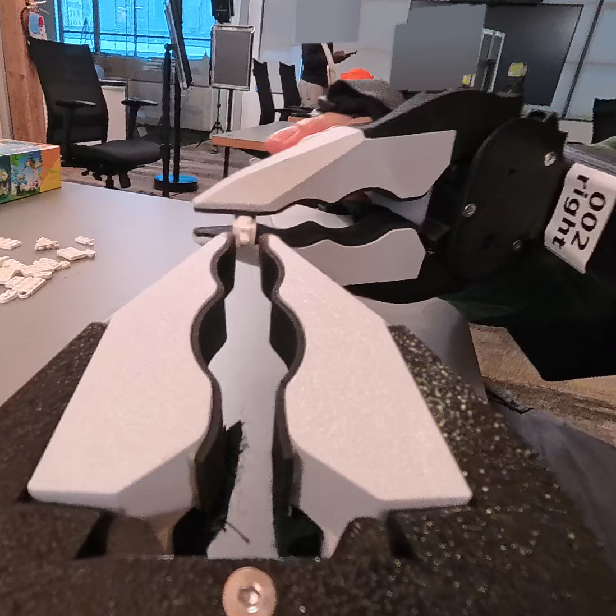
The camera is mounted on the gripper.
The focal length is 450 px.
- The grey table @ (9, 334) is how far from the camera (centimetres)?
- 27.6 centimetres.
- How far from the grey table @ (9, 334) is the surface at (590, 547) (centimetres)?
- 31.6 centimetres.
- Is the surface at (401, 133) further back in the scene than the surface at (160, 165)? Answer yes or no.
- No.
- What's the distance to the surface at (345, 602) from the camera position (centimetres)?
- 5.2 centimetres.
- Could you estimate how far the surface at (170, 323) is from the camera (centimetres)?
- 9.3 centimetres.
